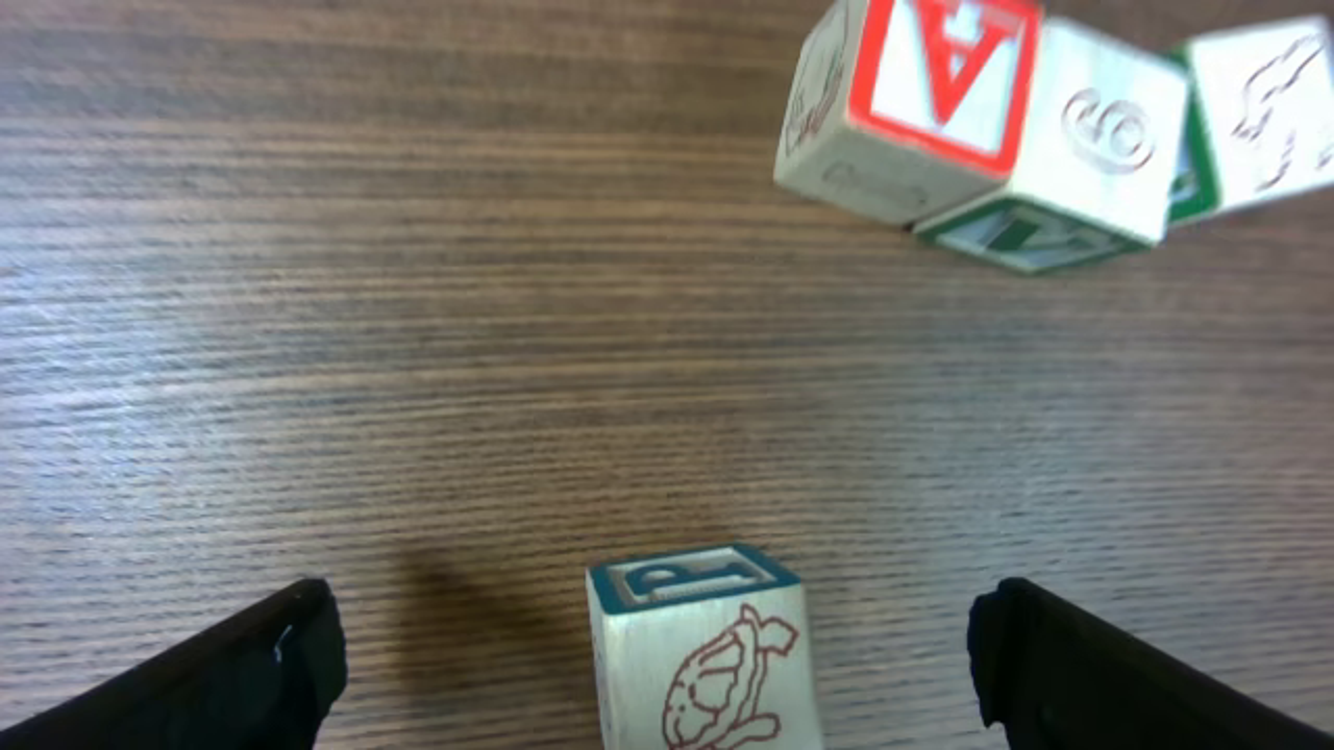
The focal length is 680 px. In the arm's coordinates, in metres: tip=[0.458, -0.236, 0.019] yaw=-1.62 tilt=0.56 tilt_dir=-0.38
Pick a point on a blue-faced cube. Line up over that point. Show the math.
Blue-faced cube: pixel (697, 613)
Spot straight below the gripper: (662, 615)
Offset right in the image: about 0.005 m
Offset up in the image: about 0.000 m
Image right, in the arm's axes = (cos(yaw), sin(yaw)) = (cos(-1.62), sin(-1.62)) = (-0.049, -0.999)
Image up, in the arm's axes = (-sin(yaw), cos(yaw)) = (0.999, -0.049)
Move = offset right * image right + offset up * image up = 0.005 * (-0.049, -0.999) + 0.000 * (0.999, -0.049) = (0.000, -0.005) m
New position = tip + move = (0.458, -0.236) + (0.000, -0.005) = (0.458, -0.241) m
Distance to move = sqrt(0.000^2 + (-0.005)^2) = 0.005 m
Lined up to begin with (within 0.02 m)? 0.005 < 0.02, so yes
